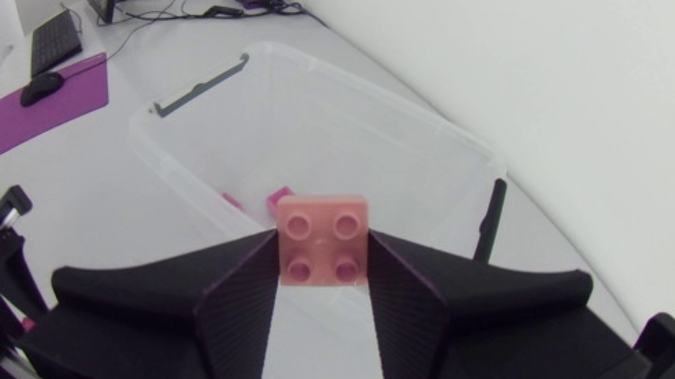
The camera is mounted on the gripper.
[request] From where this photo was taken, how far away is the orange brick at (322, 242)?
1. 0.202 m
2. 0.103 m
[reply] 2. 0.103 m
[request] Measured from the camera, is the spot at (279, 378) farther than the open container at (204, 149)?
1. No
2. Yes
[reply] 1. No
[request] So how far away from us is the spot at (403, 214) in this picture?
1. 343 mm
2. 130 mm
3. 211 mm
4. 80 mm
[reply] 1. 343 mm
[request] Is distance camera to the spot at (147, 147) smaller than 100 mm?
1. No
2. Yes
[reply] 1. No
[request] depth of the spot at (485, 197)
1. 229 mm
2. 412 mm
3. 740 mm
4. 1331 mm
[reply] 1. 229 mm
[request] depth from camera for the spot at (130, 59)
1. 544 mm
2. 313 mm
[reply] 1. 544 mm
